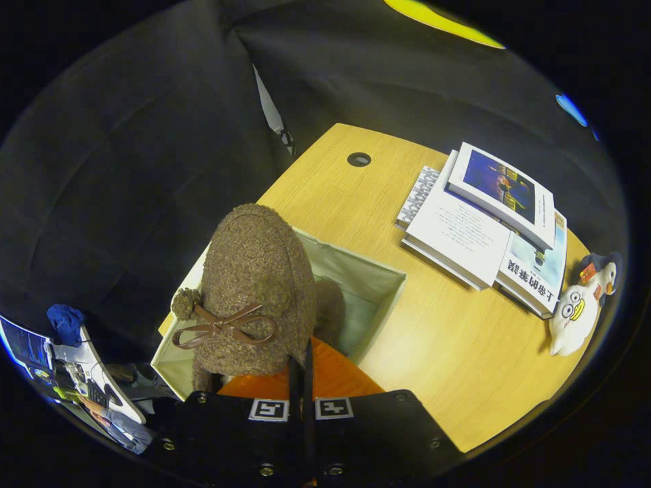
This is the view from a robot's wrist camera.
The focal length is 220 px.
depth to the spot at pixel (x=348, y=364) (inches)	3.9
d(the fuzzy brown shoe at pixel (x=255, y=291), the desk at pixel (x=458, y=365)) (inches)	14.5
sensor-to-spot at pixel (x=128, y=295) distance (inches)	24.7
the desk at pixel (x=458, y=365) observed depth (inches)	10.5
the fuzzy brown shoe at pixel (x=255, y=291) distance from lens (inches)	4.1
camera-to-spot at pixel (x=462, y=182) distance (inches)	12.6
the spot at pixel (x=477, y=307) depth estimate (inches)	12.2
